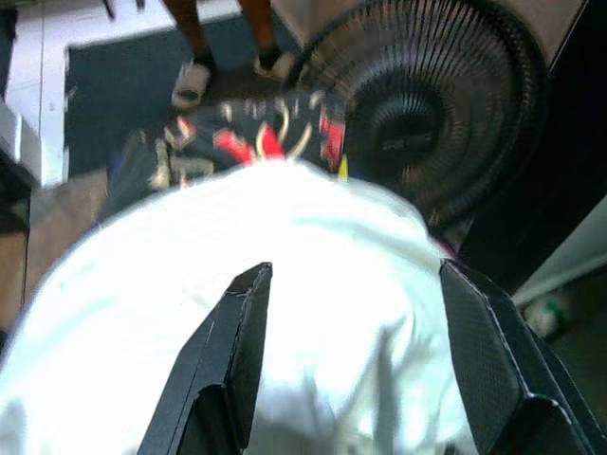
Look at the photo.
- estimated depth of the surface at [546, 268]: 65.5cm
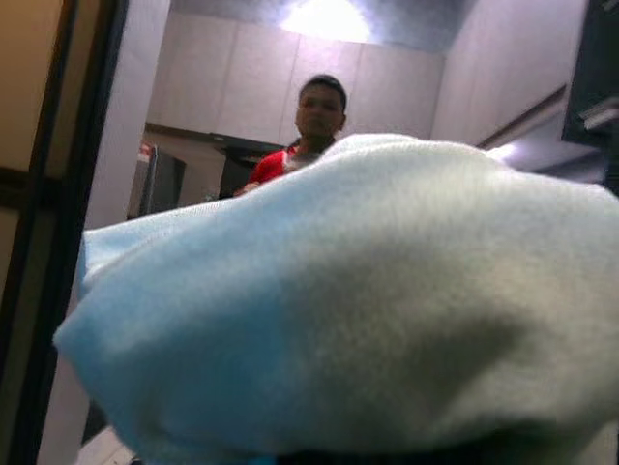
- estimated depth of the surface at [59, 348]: 6.8cm
